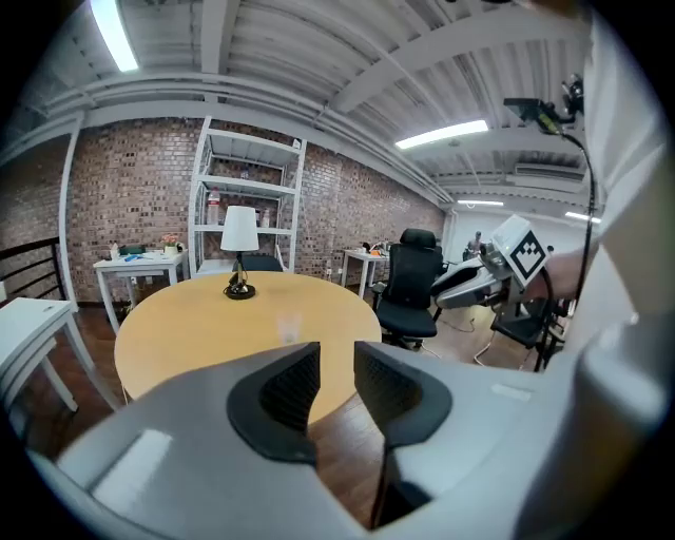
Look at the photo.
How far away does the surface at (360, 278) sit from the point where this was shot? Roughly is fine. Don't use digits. Three hundred twenty-three centimetres.
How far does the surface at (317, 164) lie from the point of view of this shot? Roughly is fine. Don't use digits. Two hundred seventeen centimetres.
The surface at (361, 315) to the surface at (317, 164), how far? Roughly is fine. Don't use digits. Two hundred forty-one centimetres.
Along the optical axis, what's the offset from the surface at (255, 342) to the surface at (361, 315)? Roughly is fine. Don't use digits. Twenty-three centimetres.
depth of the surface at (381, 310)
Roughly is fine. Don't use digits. One hundred thirty-three centimetres.
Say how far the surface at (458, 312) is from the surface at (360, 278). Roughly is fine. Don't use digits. One hundred ninety-seven centimetres.
